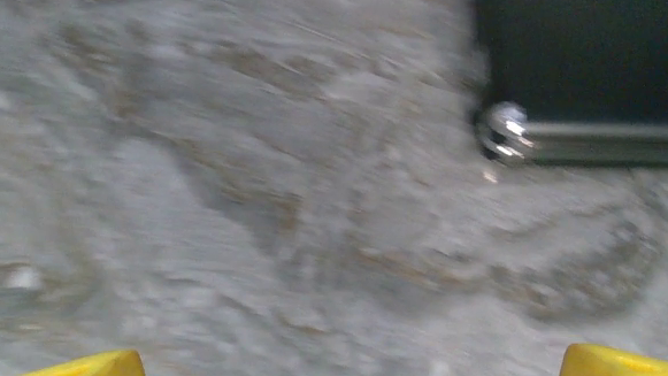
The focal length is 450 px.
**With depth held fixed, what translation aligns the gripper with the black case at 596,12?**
Right by 17.1 centimeters; up by 5.8 centimeters.

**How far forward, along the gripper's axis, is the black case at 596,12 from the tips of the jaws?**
26.3 centimeters.

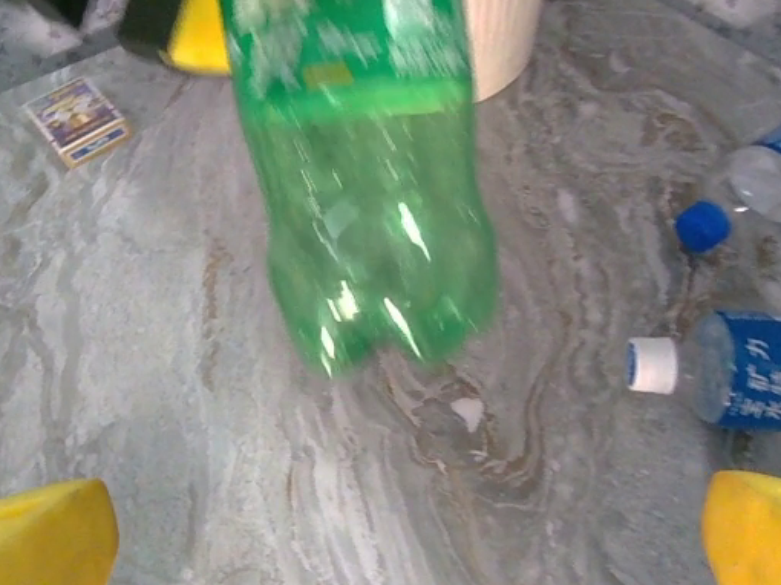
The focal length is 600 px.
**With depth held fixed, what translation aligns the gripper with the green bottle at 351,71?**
Left by 1.2 centimeters; up by 5.8 centimeters.

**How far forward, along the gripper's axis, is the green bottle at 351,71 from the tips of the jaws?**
6.7 centimeters.

